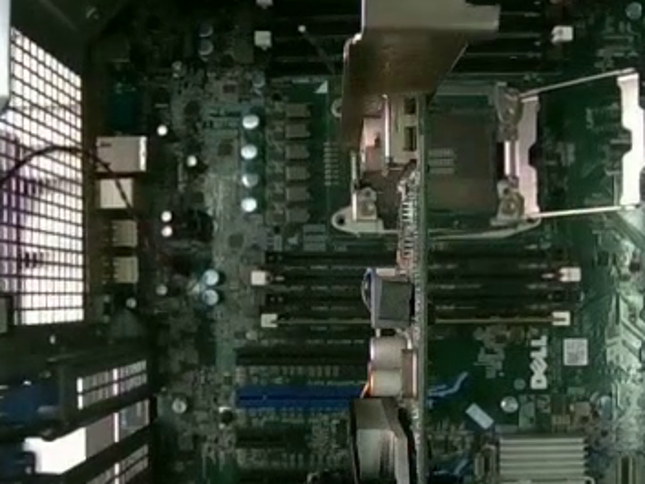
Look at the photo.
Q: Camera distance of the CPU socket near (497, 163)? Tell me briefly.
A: Depth: 35.5 cm.
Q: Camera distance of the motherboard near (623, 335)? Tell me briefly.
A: Depth: 34.5 cm.
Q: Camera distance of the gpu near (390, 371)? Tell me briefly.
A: Depth: 15.6 cm.
